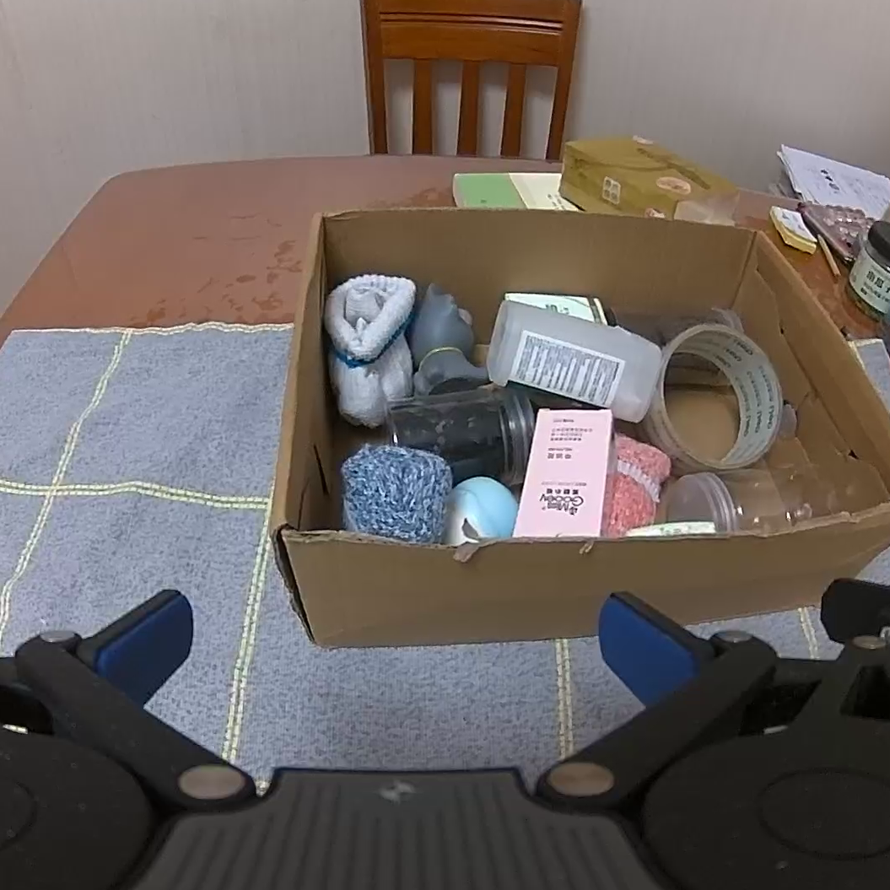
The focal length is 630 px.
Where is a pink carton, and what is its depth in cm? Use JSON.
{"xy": [569, 469], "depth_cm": 28.1}
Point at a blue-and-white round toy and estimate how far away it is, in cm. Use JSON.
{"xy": [480, 507], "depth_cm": 28.8}
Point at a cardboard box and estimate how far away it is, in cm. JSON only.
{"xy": [358, 590], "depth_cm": 23.5}
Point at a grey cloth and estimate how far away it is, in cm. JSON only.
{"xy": [100, 472], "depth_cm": 35.6}
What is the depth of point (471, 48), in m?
0.925
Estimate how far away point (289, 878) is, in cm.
4.5
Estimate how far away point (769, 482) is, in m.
0.342
